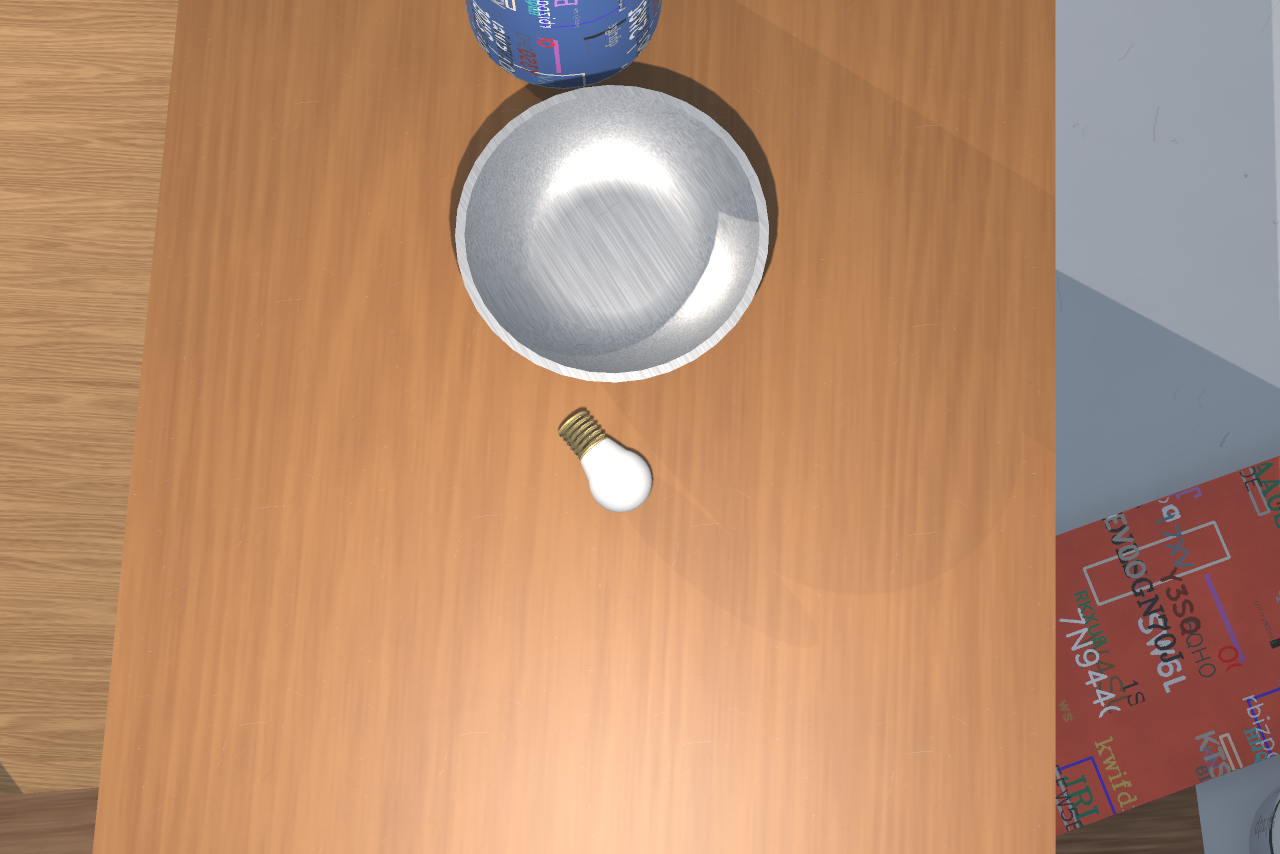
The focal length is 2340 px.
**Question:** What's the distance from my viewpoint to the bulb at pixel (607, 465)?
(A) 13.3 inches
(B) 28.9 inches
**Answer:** (B) 28.9 inches

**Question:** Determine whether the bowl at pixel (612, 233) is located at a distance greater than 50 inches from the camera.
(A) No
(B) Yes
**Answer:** (A) No

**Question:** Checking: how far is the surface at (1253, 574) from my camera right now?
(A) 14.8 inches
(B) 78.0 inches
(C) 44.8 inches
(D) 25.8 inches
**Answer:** (C) 44.8 inches

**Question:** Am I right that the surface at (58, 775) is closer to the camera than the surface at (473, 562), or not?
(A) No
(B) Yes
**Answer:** (A) No

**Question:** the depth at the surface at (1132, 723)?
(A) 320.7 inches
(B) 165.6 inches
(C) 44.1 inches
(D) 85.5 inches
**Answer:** (C) 44.1 inches

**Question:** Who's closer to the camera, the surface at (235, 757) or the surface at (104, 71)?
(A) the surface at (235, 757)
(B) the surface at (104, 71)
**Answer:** (A) the surface at (235, 757)

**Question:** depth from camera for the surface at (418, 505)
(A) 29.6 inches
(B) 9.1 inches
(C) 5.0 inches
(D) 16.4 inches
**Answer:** (A) 29.6 inches

